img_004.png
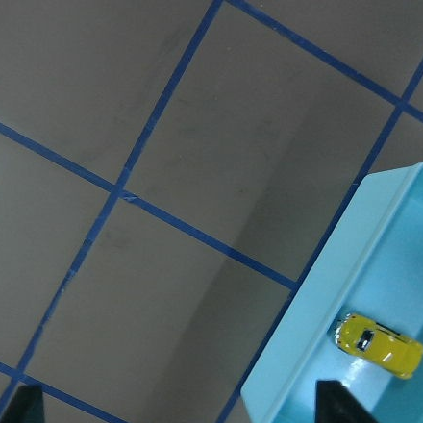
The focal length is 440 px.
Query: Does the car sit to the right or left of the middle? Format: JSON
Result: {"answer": "right"}
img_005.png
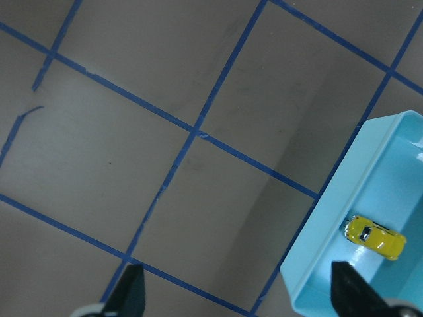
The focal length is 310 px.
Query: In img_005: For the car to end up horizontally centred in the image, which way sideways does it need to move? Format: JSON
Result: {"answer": "left"}
